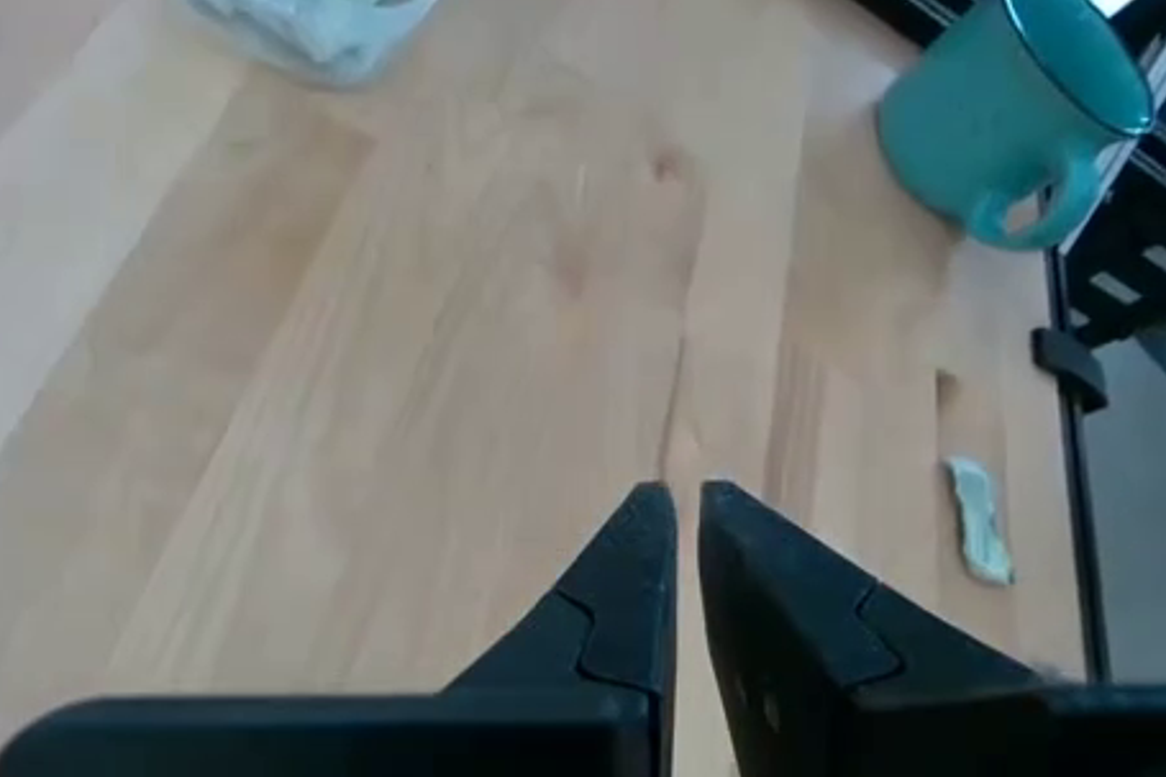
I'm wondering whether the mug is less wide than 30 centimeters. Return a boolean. true
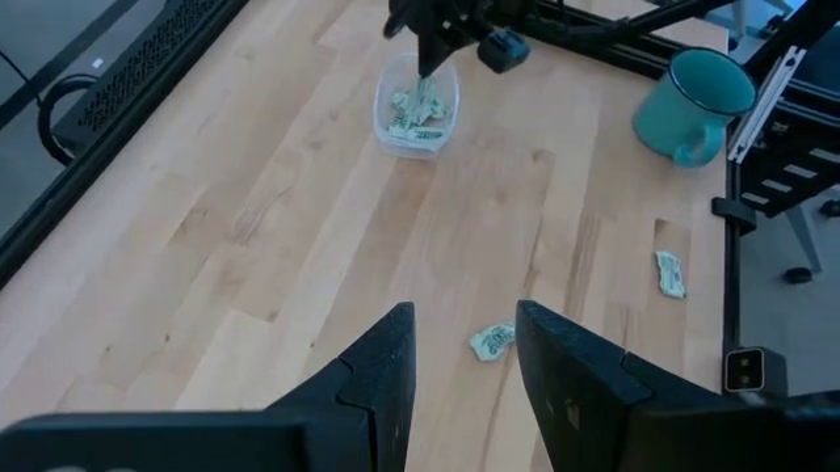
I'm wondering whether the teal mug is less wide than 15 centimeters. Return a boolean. true
